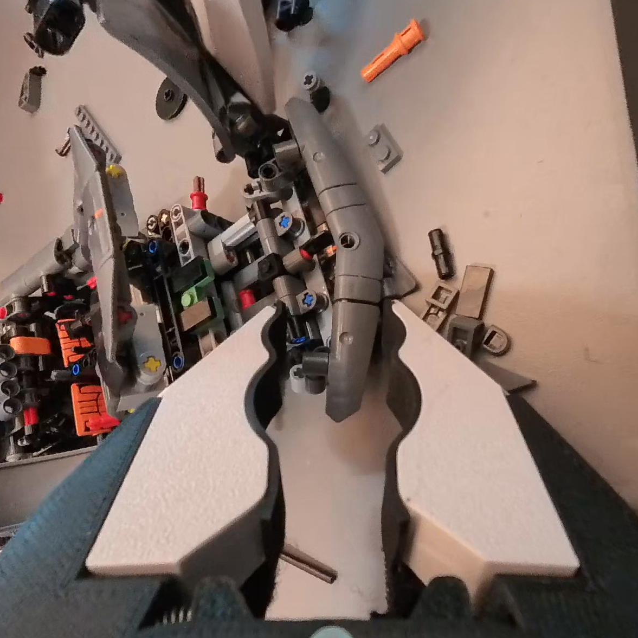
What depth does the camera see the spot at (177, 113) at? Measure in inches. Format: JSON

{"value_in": 9.4}

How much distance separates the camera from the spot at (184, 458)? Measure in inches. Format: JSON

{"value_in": 3.1}

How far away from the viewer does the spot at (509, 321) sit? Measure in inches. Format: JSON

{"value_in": 5.1}

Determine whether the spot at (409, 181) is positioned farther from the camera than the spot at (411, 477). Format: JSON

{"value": true}

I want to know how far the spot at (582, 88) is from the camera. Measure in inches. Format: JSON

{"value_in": 5.0}

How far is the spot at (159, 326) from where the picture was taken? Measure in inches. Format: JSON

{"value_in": 6.5}

